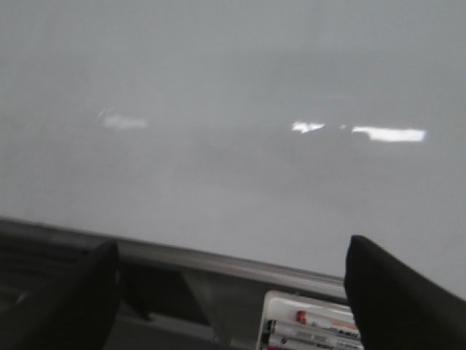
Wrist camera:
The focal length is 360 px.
In the end effector's frame, what is the left/right and up/down move toward the marker seen at [344, 328]? 96 millimetres right and 170 millimetres down
Would a 67 millimetres advance of the TCP along its approach vector fall short of the marker seen at [344, 328]? Yes
